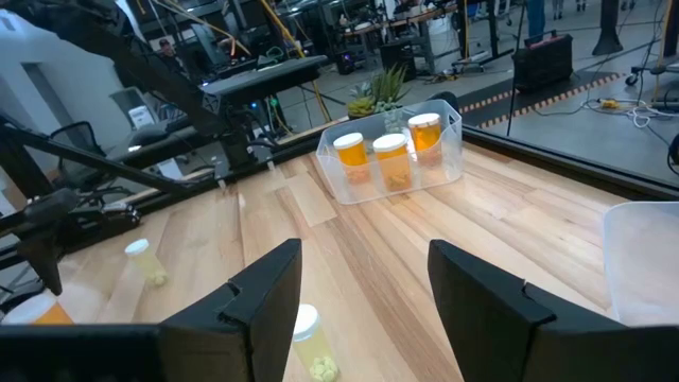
<question>how far is the round white bottle cap near (24, 314) away from the gripper tips</question>
<answer>about 415 millimetres</answer>
